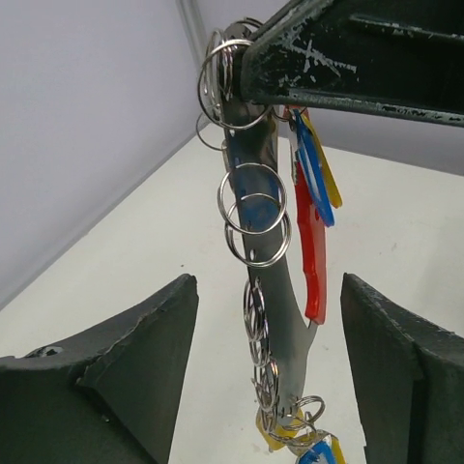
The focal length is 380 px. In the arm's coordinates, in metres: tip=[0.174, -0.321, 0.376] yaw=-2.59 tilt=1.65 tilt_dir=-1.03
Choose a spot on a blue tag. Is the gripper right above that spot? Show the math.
Blue tag: at (306, 152)
Spot straight below the gripper: (270, 281)
Offset right in the image: about 0.018 m
Offset up in the image: about 0.018 m
Image right, in the arm's axes = (cos(yaw), sin(yaw)) = (cos(-2.59), sin(-2.59)) = (-0.852, -0.524)
Image up, in the arm's axes = (-sin(yaw), cos(yaw)) = (0.524, -0.852)
Move = offset right * image right + offset up * image up = 0.018 * (-0.852, -0.524) + 0.018 * (0.524, -0.852) = (-0.006, -0.025) m
Goal = tip + move = (0.174, -0.321) + (-0.006, -0.025) = (0.168, -0.346) m
Length of the move = sqrt((-0.006)^2 + (-0.025)^2) = 0.026 m
Lined up (within 0.02 m)? 0.026 >= 0.02, so no
